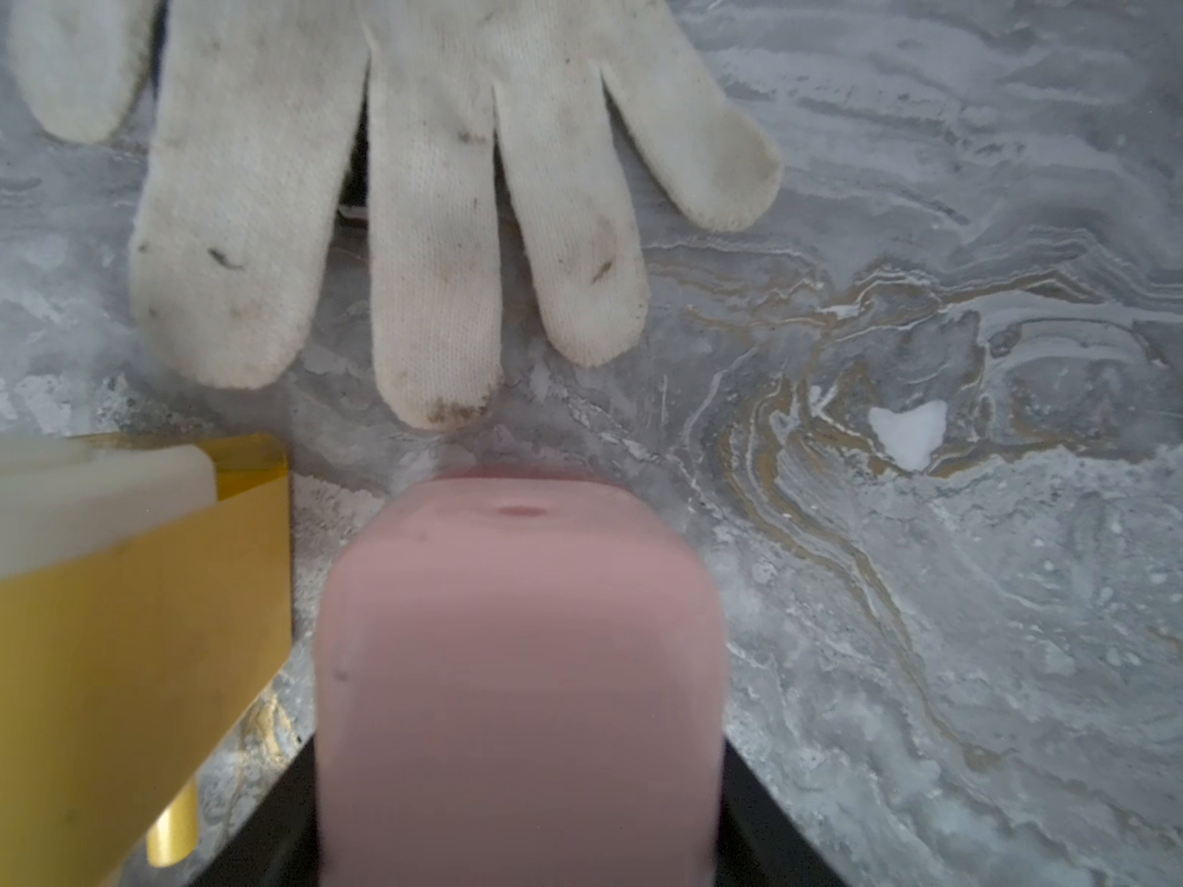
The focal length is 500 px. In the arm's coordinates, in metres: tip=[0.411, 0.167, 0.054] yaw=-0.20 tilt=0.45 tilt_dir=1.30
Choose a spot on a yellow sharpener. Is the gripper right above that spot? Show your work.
Yellow sharpener: pixel (46, 653)
Going straight down, the gripper lands at: (518, 624)
Gap right in the picture ~ -0.063 m
Gap up in the picture ~ 0.024 m (measured in the arm's xy plane; from this camera angle, the point appears below the landing spot)
Picture right, in the arm's axes = (cos(yaw), sin(yaw)) = (cos(-0.20), sin(-0.20)) = (0.980, -0.199)
Picture up, in the arm's axes = (-sin(yaw), cos(yaw)) = (0.199, 0.980)
Move = gap right * picture right + gap up * picture up = -0.063 * (0.980, -0.199) + 0.024 * (0.199, 0.980) = (-0.057, 0.036) m
Target = tip + move = (0.411, 0.167) + (-0.057, 0.036) = (0.354, 0.203) m
Length of the move = sqrt((-0.057)**2 + 0.036**2) = 0.067 m
Lined up (within 0.02 m)? 0.067 >= 0.02, so no
